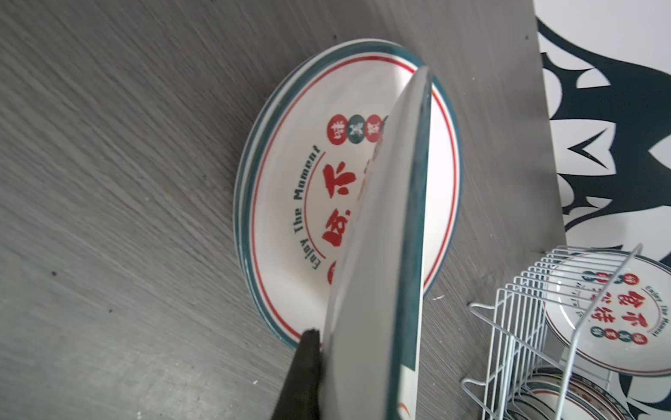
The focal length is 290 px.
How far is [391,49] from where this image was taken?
163 millimetres

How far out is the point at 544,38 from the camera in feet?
1.273

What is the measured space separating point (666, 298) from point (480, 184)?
357mm

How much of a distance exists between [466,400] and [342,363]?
479 millimetres

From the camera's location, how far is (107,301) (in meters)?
0.144

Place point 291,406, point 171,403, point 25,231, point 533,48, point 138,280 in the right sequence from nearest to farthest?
point 291,406 < point 25,231 < point 138,280 < point 171,403 < point 533,48

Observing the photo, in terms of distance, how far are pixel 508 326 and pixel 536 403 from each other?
12.5 centimetres

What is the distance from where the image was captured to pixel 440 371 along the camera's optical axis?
381 millimetres

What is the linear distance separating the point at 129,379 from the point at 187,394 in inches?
1.40

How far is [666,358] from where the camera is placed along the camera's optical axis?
1.505 ft

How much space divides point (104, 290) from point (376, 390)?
0.474ft

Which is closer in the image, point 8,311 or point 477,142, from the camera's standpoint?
point 8,311

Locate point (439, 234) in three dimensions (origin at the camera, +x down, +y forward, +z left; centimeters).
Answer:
(1.9, 24.9, -8.8)

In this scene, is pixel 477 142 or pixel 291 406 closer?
pixel 291 406

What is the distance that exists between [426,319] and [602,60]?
1.303ft

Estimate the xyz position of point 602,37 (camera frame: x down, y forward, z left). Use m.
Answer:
(-0.207, 0.358, -0.341)

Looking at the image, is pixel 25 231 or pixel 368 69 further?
pixel 368 69

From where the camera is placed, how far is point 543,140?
0.448m

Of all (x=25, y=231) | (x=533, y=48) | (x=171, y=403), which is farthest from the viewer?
(x=533, y=48)

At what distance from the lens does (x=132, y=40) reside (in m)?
0.125

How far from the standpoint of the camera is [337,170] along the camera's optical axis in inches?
7.08

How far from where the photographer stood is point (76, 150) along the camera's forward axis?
12.3 centimetres

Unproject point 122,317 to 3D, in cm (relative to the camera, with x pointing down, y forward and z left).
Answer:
(5.1, 14.9, 10.9)
